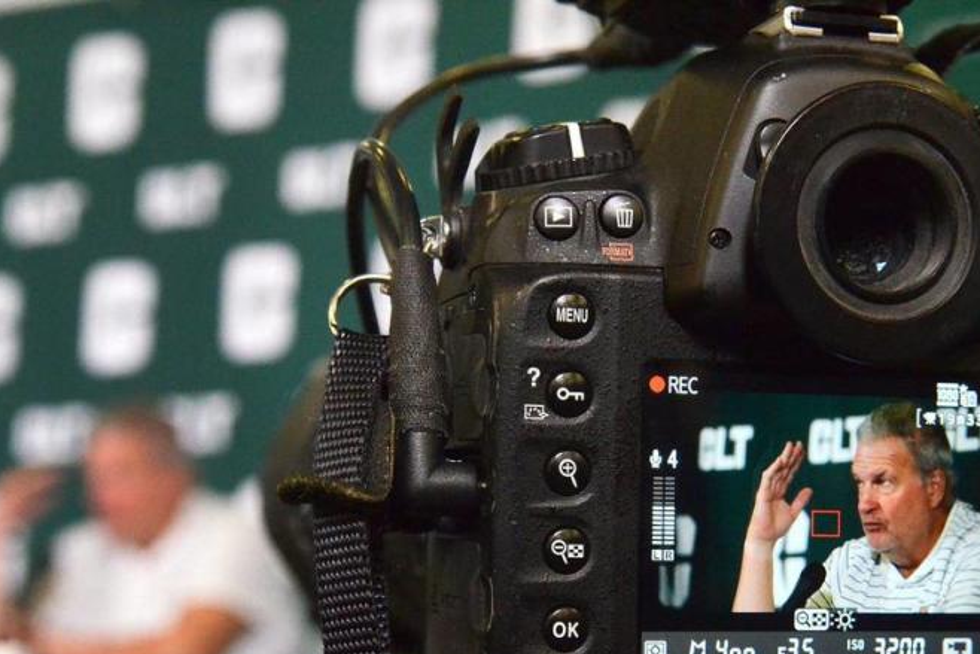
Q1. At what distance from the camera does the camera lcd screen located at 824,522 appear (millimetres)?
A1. Along the camera's viewing axis, the camera lcd screen located at 824,522 is 482 millimeters out.

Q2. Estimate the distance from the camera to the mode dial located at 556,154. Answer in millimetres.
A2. In this image, the depth of the mode dial located at 556,154 is roughly 483 millimeters.

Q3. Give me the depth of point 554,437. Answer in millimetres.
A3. The camera is separated from point 554,437 by 473 millimeters.

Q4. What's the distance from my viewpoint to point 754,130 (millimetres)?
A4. Judging by eye, point 754,130 is 470 millimeters from the camera.

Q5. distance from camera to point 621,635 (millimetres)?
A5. The distance between the lens and point 621,635 is 476 millimeters.

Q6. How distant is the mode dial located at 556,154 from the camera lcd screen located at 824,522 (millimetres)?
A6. Straight-line distance, the camera lcd screen located at 824,522 to the mode dial located at 556,154: 83 millimeters.

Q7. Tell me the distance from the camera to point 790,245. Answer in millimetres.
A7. The distance from the camera to point 790,245 is 465 millimeters.

